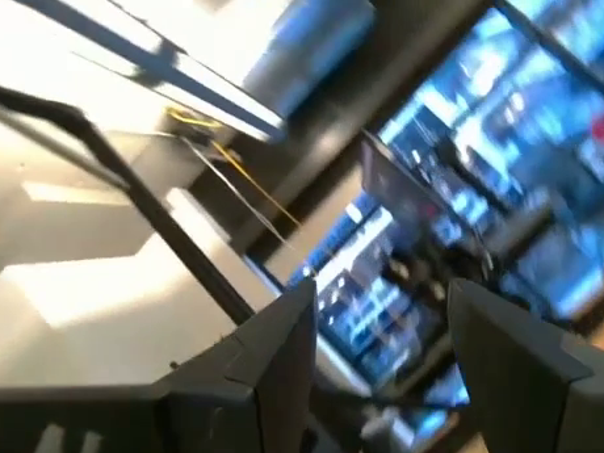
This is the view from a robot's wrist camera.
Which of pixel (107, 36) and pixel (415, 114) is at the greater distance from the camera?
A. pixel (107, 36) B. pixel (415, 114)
B

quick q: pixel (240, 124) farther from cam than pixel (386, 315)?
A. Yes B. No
B

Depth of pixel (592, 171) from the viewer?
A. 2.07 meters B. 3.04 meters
B

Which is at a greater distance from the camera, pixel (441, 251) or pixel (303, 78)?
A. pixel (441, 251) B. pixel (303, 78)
B

